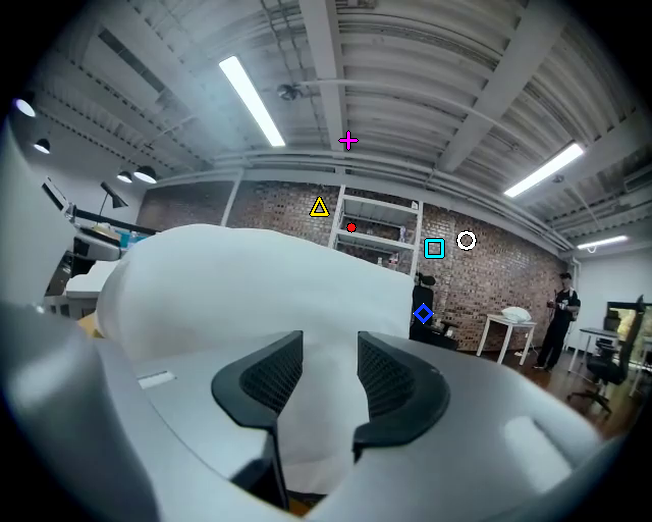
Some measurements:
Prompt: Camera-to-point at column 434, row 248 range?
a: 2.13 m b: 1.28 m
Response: a

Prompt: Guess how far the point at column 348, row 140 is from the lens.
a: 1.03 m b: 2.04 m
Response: b

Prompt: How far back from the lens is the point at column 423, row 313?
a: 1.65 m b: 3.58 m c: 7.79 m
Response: a

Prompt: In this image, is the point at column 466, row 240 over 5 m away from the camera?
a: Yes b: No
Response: b

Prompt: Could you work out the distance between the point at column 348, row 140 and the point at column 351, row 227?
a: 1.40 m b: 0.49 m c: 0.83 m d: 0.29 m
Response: a

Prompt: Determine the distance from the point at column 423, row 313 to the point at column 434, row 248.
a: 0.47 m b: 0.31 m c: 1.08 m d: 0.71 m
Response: c

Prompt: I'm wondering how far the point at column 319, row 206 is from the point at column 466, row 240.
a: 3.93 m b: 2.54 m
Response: b

